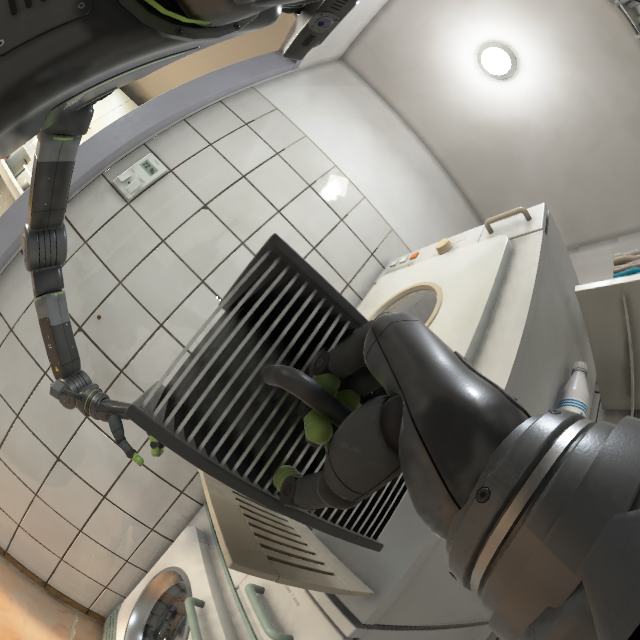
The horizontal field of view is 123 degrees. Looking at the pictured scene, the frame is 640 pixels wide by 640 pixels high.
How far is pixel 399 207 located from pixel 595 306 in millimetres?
857

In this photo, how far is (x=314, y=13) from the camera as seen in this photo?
0.237 meters

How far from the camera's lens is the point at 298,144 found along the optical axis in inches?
37.23

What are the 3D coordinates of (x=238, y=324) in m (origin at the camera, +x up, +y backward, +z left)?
(-0.003, -0.169, 0.047)

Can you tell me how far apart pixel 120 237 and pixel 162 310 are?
0.240 m

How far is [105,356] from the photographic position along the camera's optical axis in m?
0.620

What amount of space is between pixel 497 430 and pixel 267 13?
0.279 m

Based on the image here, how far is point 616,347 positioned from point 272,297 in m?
0.772

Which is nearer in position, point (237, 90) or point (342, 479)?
point (342, 479)

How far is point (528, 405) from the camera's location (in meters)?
0.362

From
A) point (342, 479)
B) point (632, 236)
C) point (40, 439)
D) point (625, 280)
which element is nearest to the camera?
point (342, 479)

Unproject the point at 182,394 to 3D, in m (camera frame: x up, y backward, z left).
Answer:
(-0.044, -0.159, 0.081)

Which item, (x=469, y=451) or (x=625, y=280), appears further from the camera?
(x=625, y=280)

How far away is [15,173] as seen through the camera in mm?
1522

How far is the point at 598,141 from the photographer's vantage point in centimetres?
68.2

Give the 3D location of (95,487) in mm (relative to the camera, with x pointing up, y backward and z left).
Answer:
(-449, -549, 601)

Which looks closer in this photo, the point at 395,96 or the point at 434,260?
the point at 434,260

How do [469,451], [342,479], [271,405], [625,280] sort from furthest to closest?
[625,280] → [271,405] → [342,479] → [469,451]

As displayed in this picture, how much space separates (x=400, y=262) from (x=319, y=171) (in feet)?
1.420

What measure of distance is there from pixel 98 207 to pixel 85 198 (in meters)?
0.058

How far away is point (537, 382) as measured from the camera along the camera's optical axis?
38.2 centimetres

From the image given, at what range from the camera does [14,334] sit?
0.491 metres

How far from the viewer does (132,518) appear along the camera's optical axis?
57.9 centimetres
